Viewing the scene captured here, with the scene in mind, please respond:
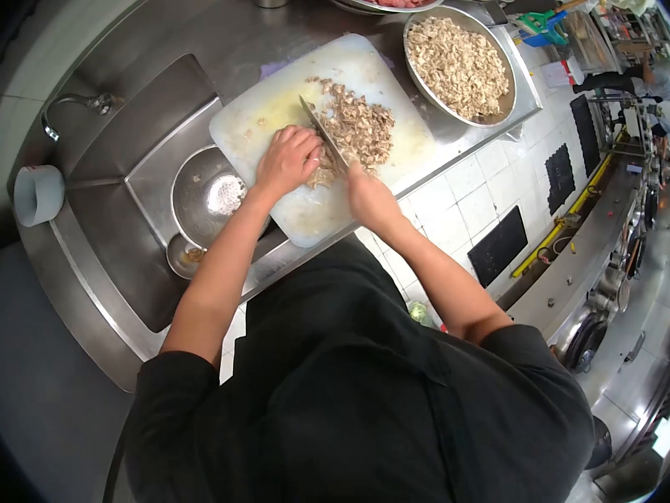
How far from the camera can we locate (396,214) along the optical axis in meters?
0.414

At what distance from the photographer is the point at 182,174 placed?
687 mm

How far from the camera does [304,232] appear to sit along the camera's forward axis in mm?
525

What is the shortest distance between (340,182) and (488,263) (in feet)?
5.412

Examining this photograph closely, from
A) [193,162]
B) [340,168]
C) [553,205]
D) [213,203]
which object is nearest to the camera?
[340,168]

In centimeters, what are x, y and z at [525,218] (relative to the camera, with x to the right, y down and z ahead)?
(157.5, -26.2, 169.1)

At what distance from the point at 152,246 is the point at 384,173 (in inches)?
32.46

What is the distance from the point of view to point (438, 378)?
0.620ft

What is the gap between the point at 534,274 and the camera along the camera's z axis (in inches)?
74.33

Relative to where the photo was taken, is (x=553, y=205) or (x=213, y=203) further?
(x=553, y=205)

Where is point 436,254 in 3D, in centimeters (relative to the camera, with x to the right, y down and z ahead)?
(15.8, 0.6, 37.8)

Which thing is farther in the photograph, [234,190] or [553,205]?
[553,205]

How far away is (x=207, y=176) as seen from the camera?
76.4 cm

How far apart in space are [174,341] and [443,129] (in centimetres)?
68.5

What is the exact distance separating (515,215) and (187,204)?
2111 millimetres

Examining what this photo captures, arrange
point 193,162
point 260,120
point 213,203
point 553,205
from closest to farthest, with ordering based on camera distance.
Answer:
point 260,120
point 193,162
point 213,203
point 553,205

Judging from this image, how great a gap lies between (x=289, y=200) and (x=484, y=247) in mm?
1636

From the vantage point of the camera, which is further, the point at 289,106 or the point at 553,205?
the point at 553,205

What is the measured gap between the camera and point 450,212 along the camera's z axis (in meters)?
1.561

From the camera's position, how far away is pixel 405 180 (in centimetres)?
54.1

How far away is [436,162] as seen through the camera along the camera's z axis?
0.552 metres

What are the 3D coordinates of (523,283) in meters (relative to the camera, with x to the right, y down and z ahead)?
(1.729, 0.309, 1.894)

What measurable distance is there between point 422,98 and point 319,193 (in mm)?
338
